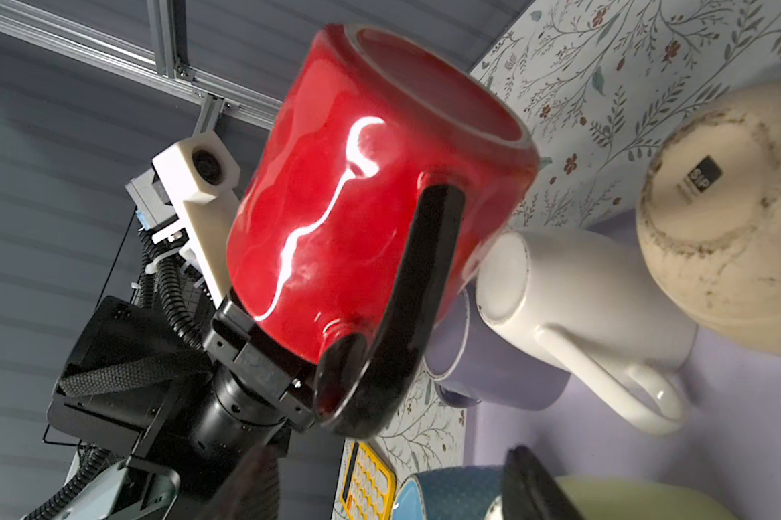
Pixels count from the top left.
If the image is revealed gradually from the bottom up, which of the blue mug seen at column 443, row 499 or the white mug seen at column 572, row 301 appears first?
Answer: the blue mug
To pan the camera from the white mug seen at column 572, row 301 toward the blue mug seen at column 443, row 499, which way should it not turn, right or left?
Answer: right
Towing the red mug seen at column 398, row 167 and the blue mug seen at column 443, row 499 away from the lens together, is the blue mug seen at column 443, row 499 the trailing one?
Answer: no
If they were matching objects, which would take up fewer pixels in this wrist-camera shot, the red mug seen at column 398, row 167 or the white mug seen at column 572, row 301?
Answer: the white mug
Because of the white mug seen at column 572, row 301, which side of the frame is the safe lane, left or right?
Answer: left
